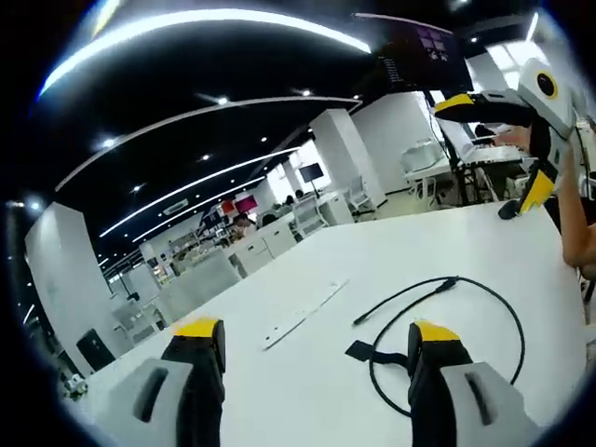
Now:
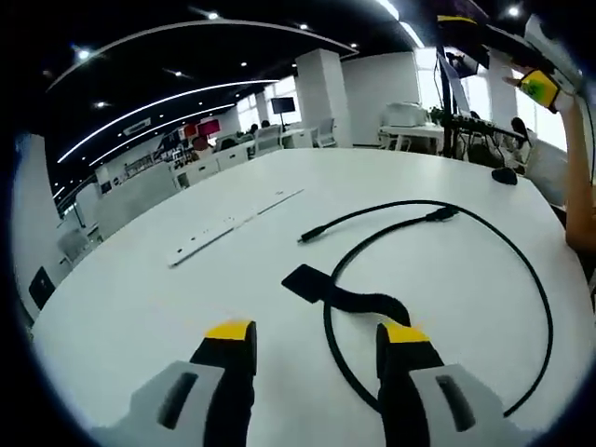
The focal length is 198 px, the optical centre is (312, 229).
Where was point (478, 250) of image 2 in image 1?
[471, 306]
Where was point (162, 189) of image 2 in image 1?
[223, 278]
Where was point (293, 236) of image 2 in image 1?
[348, 322]
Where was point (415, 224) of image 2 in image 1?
[429, 297]
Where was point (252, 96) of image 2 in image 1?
[280, 166]
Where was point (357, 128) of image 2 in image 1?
[384, 178]
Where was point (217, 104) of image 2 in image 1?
[248, 179]
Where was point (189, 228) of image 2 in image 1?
[266, 318]
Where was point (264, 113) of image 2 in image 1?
[296, 182]
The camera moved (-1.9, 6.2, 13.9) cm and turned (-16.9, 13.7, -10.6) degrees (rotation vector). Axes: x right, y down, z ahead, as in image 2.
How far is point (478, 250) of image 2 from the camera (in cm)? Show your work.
Same point in image 1: (471, 306)
Lens distortion: too large to triangulate
Estimated depth ≈ 16.9 cm
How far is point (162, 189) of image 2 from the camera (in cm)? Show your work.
Same point in image 1: (223, 278)
Lens distortion: too large to triangulate
Estimated depth ≈ 68.9 cm
